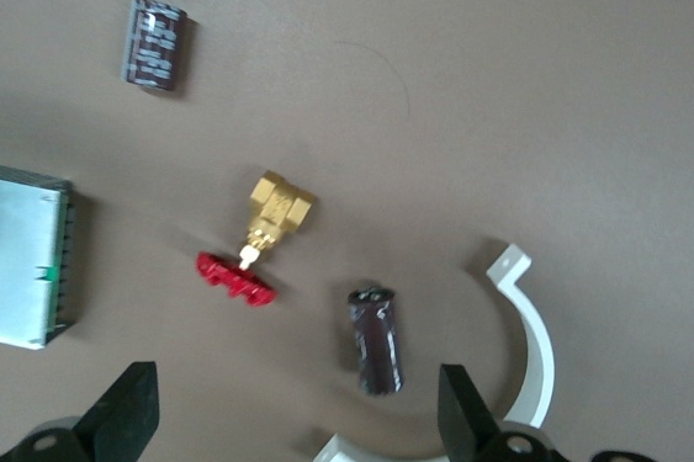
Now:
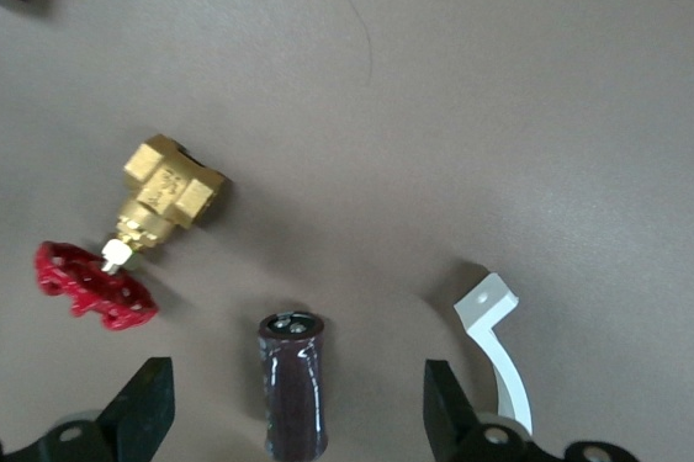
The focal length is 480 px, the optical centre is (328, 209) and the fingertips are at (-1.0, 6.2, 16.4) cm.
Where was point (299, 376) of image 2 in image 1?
[379, 332]
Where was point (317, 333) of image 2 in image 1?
[389, 299]
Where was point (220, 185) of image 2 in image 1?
[313, 201]
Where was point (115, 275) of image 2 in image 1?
[247, 270]
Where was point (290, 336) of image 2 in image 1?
[371, 303]
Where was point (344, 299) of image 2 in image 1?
[405, 274]
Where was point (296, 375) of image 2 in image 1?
[377, 331]
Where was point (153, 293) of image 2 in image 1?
[272, 282]
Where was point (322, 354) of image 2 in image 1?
[394, 314]
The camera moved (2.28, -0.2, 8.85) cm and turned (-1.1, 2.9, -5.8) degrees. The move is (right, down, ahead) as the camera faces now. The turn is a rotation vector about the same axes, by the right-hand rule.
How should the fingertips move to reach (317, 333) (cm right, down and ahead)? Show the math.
In image 1: (389, 299)
Lens distortion: small
With the camera's turn undone = (389, 299) rotated by (1.1, -2.9, 5.8) degrees = (355, 294)
Disparity in y = 294 - 333 = -39 px
Pixels from centre = 294 - 209 = 85 px
Depth = (focal length * move down - pixels from centre * move ahead) / disparity = (480 * (-0.2) - 85 * 8.85) / (-39) = (-96 - 752.25) / (-39) = -848.25 / (-39) = 21.8 cm
Right of the camera = (x - centre x) * depth / focal length = (317 - 328) * 21.8 / 480 = -0.5 cm
Down from the camera = (y - centre y) * depth / focal length = (333 - 209) * 21.8 / 480 = 5.6 cm
From the fingertips = (right, down, depth) - fingertips = (-0.5, 5.6, 21.8) - (-1.0, 6.2, 16.4) = (0.5, -0.6, 5.4) cm
Is that point where the fingertips would close? no
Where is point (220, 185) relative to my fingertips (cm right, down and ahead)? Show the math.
In image 1: (313, 201)
Lens distortion: small
With the camera's turn undone = (313, 201) rotated by (1.1, -2.9, 5.8) degrees = (290, 189)
Disparity in x = 290 - 220 = 70 px
Pixels from centre = 290 - 328 = -38 px
Depth = (focal length * move right - pixels from centre * move ahead) / disparity = (480 * 2.28 - (-38) * 8.85) / 70 = (1094.4 - (-336.3)) / 70 = 1430.7 / 70 = 20.4 cm
Right of the camera = (x - centre x) * depth / focal length = (220 - 328) * 20.4 / 480 = -4.6 cm
Down from the camera = (y - centre y) * depth / focal length = (185 - 209) * 20.4 / 480 = -1.0 cm
From the fingertips = (right, down, depth) - fingertips = (-4.6, -1.0, 20.4) - (-1.0, 6.2, 16.4) = (-3.6, -7.2, 4.0) cm
Is that point where the fingertips would close? no
